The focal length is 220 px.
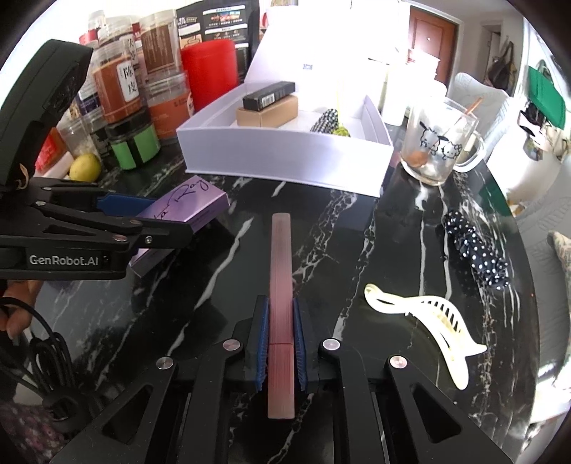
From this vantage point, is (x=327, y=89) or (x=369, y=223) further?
(x=327, y=89)

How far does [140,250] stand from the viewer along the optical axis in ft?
0.420

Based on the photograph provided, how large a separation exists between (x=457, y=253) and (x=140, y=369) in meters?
0.289

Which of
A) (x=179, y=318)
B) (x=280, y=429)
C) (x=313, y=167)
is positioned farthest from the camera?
(x=313, y=167)

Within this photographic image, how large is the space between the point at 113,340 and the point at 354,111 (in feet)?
1.480

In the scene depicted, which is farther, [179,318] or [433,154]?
[433,154]

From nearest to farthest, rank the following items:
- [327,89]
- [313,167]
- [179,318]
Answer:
[179,318]
[313,167]
[327,89]

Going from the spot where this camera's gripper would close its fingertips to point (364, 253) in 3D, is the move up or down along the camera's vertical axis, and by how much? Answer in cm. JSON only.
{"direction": "up", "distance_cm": 2.8}

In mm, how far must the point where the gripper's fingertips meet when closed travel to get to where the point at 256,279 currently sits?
35

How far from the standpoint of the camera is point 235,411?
0.332 ft

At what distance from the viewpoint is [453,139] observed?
0.531ft

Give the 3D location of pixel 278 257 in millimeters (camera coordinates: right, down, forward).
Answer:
(-2, 9, 138)

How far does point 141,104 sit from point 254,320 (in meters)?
0.329

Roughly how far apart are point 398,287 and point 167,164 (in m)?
0.301

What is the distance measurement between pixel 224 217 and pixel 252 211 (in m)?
0.026

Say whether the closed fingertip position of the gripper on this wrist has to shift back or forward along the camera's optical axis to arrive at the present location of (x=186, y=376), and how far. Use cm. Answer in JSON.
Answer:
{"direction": "back", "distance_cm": 6.7}

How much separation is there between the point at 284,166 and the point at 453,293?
19.8cm

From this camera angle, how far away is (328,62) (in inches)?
11.67

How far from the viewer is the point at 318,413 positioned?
10.0 centimetres

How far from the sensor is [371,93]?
346mm

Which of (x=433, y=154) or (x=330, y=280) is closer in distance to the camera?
(x=330, y=280)

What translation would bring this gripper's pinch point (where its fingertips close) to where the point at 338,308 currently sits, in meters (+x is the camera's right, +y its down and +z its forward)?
(0.038, 0.008, 0.013)

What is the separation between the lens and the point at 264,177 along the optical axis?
0.225 metres

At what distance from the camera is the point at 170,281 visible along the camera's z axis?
0.506ft

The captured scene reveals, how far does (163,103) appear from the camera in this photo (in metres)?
0.237

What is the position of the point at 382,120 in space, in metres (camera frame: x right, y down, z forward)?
(0.118, -0.143, 0.207)

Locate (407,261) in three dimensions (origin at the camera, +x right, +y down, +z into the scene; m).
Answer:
(0.106, 0.015, 0.162)
